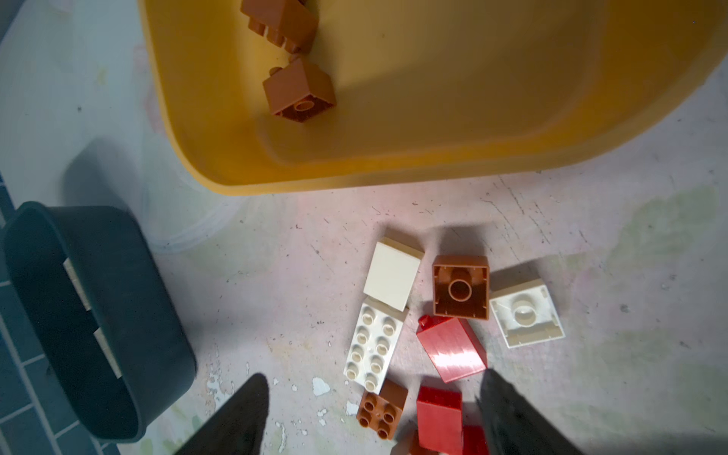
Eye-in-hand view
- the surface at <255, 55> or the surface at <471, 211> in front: the surface at <471, 211>
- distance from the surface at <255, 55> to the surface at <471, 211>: 191 millimeters
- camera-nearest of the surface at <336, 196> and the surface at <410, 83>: the surface at <410, 83>
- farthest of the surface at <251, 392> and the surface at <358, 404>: the surface at <358, 404>
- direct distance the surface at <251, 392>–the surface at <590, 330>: 187 millimeters
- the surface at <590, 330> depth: 155 millimeters
